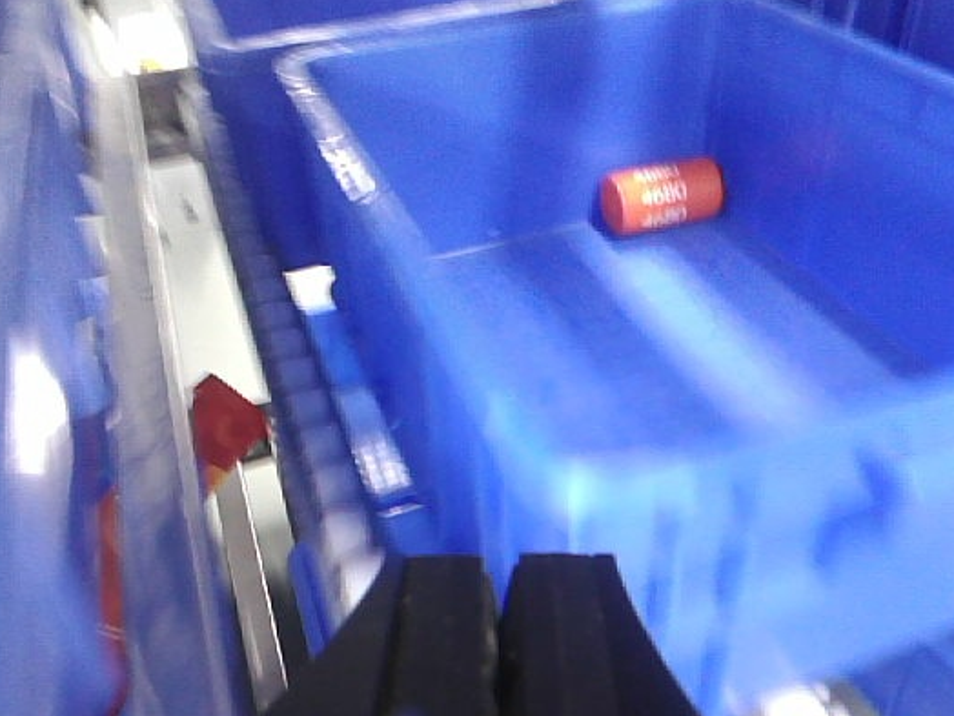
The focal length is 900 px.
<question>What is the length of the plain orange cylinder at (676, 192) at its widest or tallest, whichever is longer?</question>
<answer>8.9 cm</answer>
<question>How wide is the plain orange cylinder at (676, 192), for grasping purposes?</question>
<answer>4.5 cm</answer>
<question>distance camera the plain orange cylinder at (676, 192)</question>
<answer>64.5 cm</answer>
